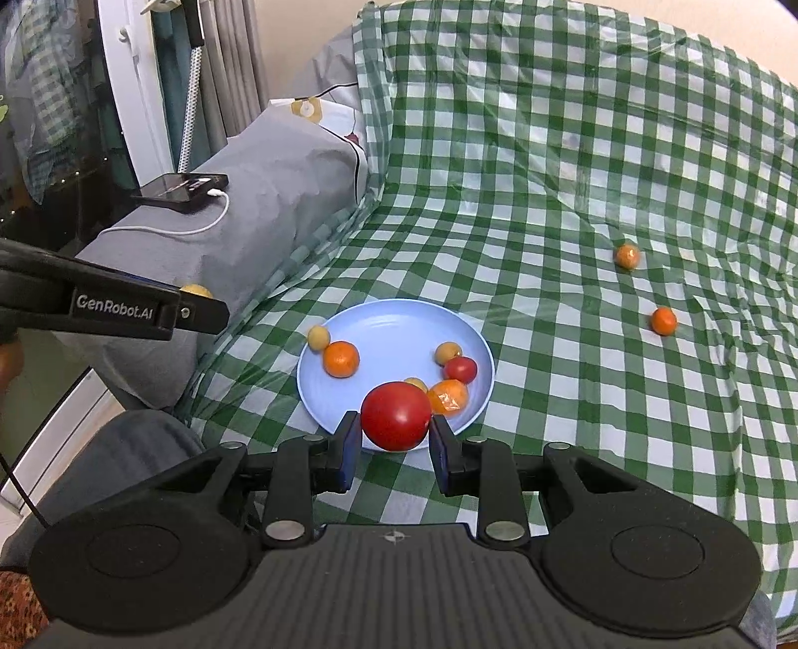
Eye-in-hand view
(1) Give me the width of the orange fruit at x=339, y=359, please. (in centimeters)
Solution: Approximately 3.7 centimetres.
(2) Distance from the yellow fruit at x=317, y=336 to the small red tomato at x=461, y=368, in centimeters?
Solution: Approximately 15.0 centimetres.
